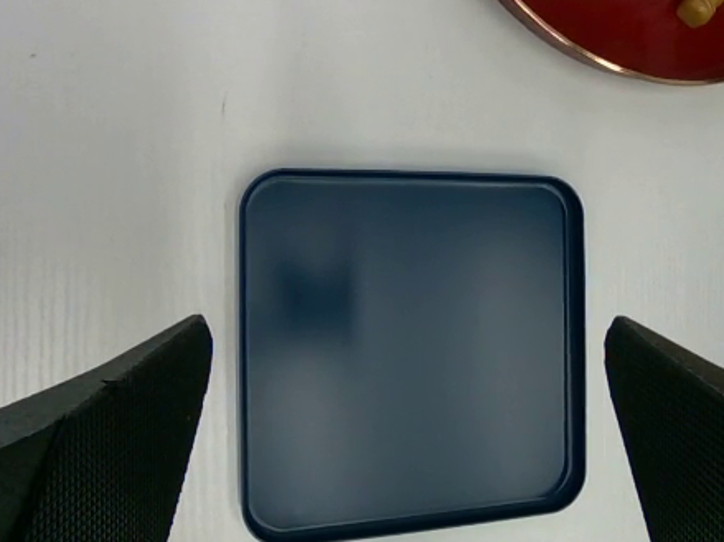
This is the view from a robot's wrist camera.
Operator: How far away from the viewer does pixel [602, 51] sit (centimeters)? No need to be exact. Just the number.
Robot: 36
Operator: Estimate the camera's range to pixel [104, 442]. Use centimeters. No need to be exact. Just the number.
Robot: 10
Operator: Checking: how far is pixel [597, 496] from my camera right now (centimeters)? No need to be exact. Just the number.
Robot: 37
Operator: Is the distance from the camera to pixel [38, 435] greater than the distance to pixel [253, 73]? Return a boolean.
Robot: false
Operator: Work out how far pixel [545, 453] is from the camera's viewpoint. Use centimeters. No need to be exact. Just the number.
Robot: 36
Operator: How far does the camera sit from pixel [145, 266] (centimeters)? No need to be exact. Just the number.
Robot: 31
